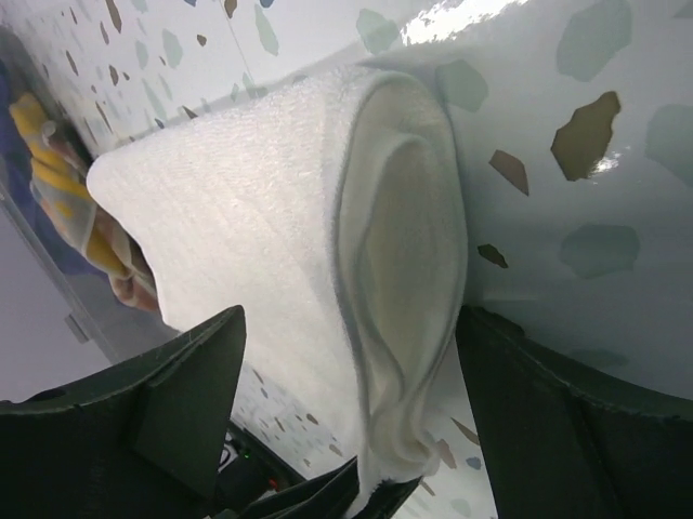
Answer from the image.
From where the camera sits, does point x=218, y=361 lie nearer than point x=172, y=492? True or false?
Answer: False
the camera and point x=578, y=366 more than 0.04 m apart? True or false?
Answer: True
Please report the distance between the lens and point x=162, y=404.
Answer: 0.085 m
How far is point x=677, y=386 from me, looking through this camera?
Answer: 0.106 m
